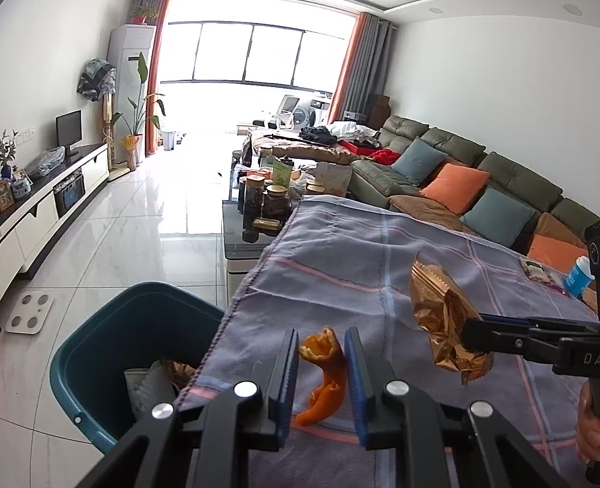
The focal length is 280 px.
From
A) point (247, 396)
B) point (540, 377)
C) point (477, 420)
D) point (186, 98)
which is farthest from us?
point (186, 98)

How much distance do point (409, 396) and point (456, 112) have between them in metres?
2.853

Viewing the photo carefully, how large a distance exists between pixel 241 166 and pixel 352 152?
1355mm

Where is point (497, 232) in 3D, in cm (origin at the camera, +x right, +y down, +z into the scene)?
(114.9, -9.4, 133.5)

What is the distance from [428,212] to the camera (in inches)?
60.30

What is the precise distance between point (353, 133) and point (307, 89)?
7.493 feet

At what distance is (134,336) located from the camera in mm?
288

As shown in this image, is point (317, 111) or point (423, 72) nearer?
point (423, 72)

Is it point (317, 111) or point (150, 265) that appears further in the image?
point (317, 111)

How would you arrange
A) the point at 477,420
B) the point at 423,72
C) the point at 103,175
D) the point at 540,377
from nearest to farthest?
1. the point at 477,420
2. the point at 540,377
3. the point at 103,175
4. the point at 423,72

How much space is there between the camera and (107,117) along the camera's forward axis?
6.984 feet

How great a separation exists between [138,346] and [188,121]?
4.651 meters

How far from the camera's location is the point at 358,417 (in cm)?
7.1

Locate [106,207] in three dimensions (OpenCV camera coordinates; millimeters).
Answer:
(-1571, -323, 1843)

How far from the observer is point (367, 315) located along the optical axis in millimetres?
233

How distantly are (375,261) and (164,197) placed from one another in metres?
2.212

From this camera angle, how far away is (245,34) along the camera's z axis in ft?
11.940

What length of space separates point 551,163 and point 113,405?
7.655ft

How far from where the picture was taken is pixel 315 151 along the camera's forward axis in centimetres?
230.1

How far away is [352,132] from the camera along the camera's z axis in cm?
275.0

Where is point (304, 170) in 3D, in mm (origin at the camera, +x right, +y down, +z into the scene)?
(19, -356, 1311)

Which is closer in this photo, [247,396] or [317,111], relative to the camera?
[247,396]

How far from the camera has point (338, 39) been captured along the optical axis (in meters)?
3.899
